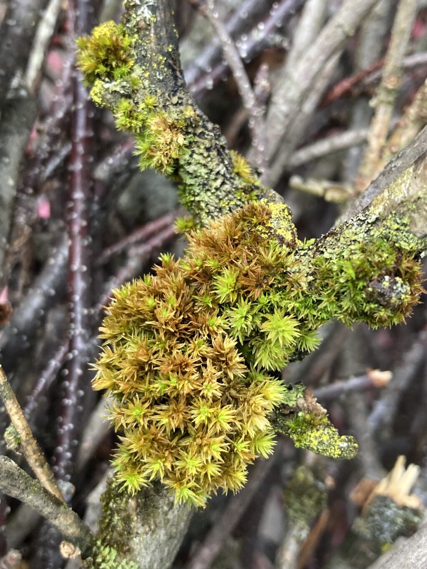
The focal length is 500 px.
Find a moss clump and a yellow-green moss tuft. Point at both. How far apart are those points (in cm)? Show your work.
Moss clump: at (199, 361), depth ≈ 7.6 cm
Yellow-green moss tuft: at (104, 53), depth ≈ 8.5 cm
Gap in the image plane ≈ 5.3 cm
Depth gap = 8.5 − 7.6 = 0.9 cm
Distance = √(gap in the image plane² + depth gap²) = √(5.3² + 0.9²) = 5.4 cm
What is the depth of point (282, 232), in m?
0.081
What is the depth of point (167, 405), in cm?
7.6
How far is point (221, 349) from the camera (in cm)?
7.5
